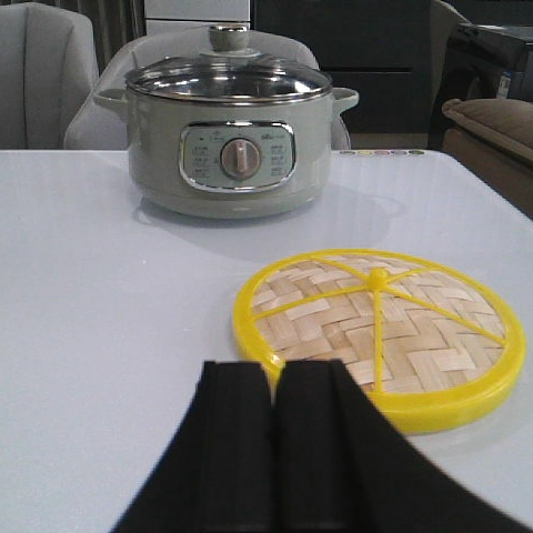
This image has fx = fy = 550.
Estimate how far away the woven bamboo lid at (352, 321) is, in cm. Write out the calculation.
Physical size ~ 21.2 cm
Edge pixels: (248, 282), (513, 382)
Size in the image = sqrt((513 - 248)**2 + (382 - 282)**2) = 283 px
Depth = focal length * physical size / size in the image = 550 * 21.2 / 283 = 41.2 cm
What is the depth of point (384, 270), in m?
0.452
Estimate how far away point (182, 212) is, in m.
0.597
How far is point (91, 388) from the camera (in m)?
0.370
